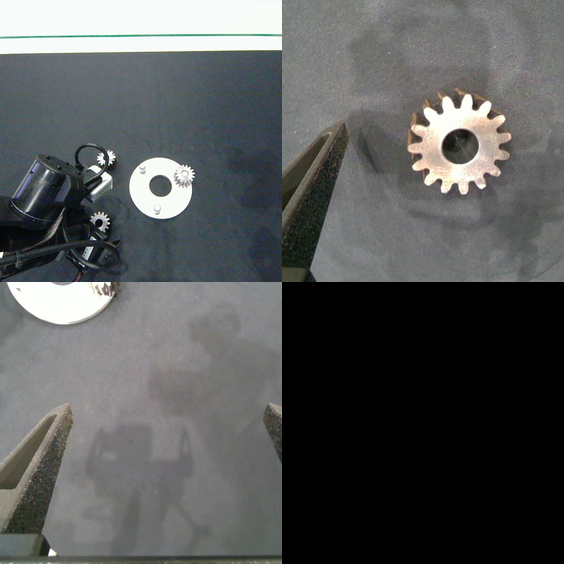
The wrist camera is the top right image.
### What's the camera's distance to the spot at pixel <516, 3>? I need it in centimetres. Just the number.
12.3

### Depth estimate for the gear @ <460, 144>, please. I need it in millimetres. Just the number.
125

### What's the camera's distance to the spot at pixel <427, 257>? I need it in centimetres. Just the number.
16.1

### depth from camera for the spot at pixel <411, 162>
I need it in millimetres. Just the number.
143

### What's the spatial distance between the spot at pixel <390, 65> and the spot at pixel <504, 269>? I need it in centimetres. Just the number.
13.2

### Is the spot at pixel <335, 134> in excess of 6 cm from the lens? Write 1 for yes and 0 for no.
1

